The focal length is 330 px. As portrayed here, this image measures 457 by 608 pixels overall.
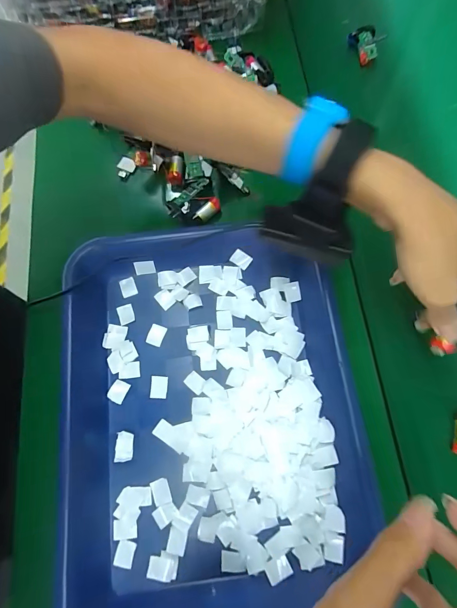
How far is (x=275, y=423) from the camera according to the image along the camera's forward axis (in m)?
0.297

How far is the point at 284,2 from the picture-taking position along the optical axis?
482 millimetres

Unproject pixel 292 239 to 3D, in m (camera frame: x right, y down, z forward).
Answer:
(0.048, -0.048, 0.248)

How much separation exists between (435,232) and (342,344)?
14.3 cm

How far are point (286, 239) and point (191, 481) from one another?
221mm

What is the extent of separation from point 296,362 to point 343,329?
55mm

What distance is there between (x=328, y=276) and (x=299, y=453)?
0.522 ft

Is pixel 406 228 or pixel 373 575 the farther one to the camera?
pixel 406 228

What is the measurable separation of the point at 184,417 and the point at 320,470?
12.8 centimetres

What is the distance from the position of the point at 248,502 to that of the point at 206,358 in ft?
0.426

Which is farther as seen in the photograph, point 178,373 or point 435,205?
point 178,373

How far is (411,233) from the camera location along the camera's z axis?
0.208 meters

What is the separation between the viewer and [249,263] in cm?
35.1

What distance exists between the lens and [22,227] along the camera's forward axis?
1662 millimetres

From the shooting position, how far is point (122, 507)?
0.286 metres

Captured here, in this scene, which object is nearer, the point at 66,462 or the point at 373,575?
the point at 373,575

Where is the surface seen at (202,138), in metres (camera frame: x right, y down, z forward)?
(-0.018, -0.116, 0.235)

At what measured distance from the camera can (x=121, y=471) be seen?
293 millimetres

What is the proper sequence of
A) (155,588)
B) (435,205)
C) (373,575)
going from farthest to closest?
(155,588) → (435,205) → (373,575)

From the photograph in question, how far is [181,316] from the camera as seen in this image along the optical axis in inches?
13.24

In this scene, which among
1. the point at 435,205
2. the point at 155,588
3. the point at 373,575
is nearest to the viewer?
the point at 373,575

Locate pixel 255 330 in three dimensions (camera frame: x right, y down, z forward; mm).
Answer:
(27, 26, 329)

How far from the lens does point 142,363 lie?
12.73 inches
